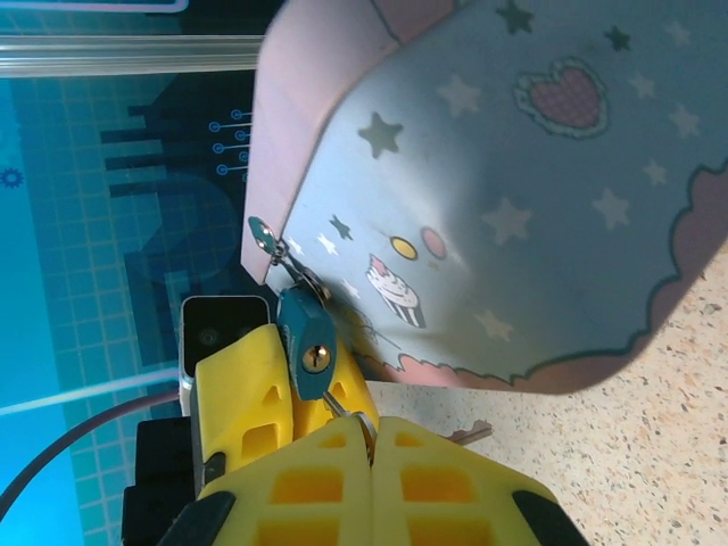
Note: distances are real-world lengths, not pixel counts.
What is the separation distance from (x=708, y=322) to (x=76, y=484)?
29.62 inches

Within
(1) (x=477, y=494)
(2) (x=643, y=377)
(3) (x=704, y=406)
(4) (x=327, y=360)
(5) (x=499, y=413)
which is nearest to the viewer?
(1) (x=477, y=494)

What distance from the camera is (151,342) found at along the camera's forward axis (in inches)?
26.35

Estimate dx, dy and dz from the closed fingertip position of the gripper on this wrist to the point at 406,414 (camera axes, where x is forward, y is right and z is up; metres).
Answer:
(0.369, 0.041, -0.108)

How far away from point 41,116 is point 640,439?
82.6cm

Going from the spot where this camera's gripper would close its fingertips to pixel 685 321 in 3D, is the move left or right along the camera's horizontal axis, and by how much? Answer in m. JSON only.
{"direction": "right", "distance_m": 0.116}

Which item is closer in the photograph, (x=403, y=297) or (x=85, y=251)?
(x=403, y=297)

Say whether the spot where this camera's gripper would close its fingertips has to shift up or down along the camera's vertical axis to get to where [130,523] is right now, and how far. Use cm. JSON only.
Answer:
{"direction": "down", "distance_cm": 5.1}

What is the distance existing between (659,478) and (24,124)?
2.765ft

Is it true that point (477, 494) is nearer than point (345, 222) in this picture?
Yes

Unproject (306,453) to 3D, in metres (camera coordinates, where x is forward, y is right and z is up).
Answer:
(0.075, -0.010, -0.030)

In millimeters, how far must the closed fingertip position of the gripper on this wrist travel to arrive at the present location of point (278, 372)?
41

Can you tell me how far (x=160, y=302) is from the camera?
0.68 m

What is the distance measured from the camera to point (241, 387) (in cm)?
12.6

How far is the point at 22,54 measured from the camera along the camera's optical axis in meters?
0.64

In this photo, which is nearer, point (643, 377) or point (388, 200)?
point (388, 200)

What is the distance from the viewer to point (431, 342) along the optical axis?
96 mm

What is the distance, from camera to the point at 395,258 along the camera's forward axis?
81 millimetres

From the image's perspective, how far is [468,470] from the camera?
70mm

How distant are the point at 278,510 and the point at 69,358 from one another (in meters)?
0.71

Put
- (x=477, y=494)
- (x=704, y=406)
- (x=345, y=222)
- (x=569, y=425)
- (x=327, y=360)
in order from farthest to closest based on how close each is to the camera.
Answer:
1. (x=569, y=425)
2. (x=704, y=406)
3. (x=327, y=360)
4. (x=345, y=222)
5. (x=477, y=494)

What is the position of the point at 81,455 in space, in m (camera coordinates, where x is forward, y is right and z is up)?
(0.623, -0.402, -0.252)

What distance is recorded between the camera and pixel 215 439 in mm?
121

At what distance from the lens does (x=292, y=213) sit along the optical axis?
0.11m

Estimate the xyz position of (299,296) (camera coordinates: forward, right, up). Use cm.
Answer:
(12.8, -1.9, -0.5)

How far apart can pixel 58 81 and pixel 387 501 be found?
839 mm

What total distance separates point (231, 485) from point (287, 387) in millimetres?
60
